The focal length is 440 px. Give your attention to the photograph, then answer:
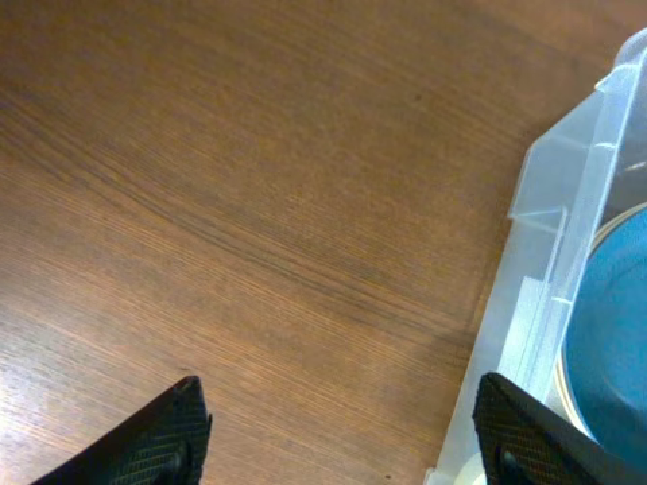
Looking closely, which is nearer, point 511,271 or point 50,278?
point 511,271

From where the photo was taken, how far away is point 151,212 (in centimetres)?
34.4

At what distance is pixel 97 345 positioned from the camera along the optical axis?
33.7cm

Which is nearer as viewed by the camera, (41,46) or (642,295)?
(642,295)

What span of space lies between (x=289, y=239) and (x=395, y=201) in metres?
0.089

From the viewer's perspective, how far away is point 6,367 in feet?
1.102

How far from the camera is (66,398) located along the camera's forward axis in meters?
0.335

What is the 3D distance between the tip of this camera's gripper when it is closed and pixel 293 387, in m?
0.254

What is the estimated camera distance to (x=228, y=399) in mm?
335

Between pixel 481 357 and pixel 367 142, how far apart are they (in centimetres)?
18.8

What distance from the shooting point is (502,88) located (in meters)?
0.351

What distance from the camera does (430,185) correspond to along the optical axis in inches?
13.62

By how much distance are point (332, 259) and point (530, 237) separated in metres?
0.144

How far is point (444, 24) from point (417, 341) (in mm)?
259

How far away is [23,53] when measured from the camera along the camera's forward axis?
351 mm

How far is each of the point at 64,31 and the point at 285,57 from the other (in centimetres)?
17.4

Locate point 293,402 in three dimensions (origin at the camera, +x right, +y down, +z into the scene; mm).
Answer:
(-23, 122, 335)

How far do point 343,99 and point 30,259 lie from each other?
27.0 centimetres

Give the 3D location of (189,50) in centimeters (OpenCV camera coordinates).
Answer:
(-10.6, -15.2, 35.2)

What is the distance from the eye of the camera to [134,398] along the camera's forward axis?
335mm

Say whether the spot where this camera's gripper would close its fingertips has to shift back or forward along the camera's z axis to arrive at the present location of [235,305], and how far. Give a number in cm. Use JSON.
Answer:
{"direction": "forward", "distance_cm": 24.4}

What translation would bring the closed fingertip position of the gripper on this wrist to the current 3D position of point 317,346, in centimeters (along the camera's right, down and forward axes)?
(-0.8, 4.6, 24.3)

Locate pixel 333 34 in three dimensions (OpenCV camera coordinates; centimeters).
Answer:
(0.9, -16.8, 35.3)

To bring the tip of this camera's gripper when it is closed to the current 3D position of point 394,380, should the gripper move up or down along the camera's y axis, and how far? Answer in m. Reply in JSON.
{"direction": "down", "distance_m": 0.073}

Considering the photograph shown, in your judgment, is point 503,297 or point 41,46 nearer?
point 503,297
